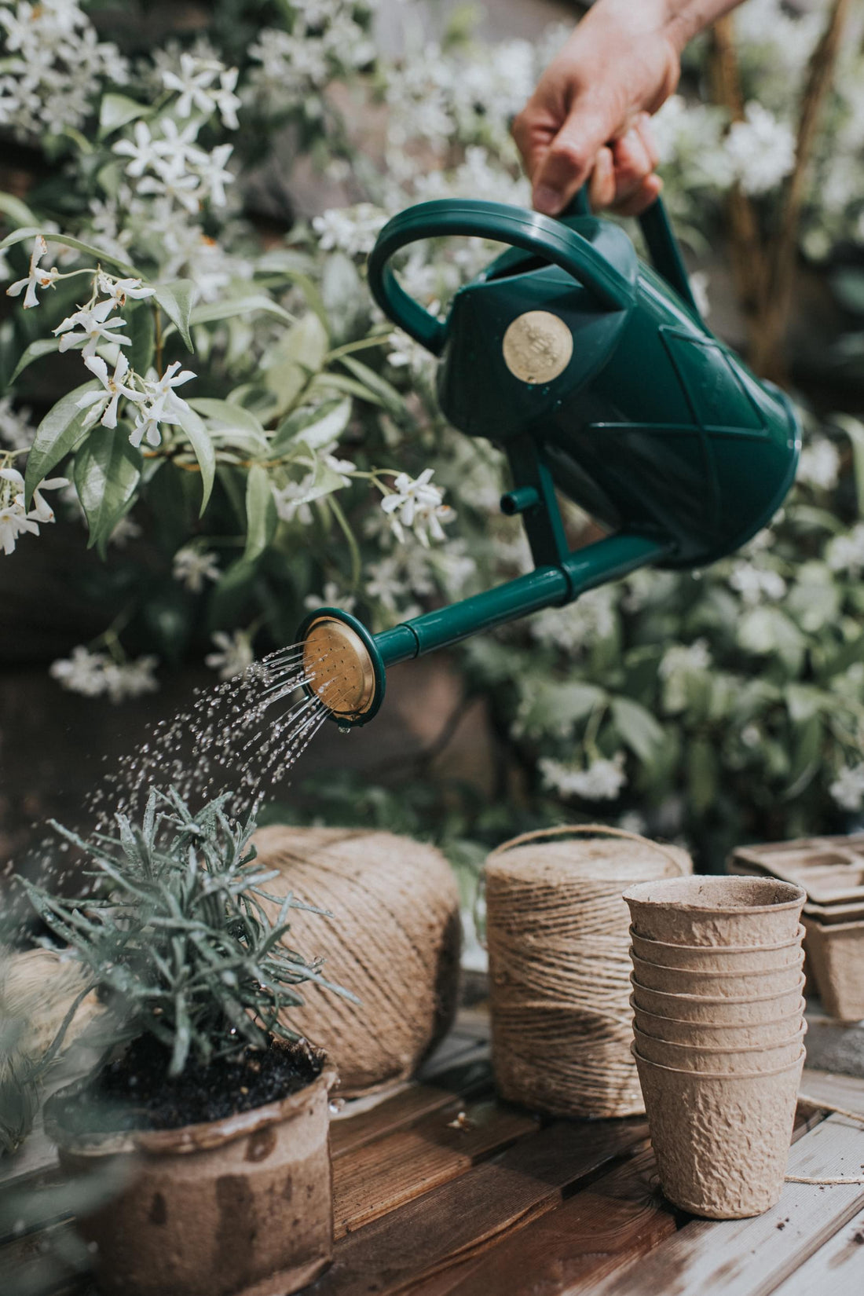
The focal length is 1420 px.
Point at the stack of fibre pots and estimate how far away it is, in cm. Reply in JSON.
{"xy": [718, 1036], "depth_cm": 54.4}
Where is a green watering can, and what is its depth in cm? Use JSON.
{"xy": [572, 422], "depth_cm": 63.3}
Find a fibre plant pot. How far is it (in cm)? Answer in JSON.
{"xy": [716, 910], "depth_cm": 53.9}
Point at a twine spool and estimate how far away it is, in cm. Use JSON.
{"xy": [568, 967], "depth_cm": 63.5}
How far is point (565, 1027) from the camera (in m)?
0.640
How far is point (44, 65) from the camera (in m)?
0.751
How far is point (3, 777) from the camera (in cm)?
83.1
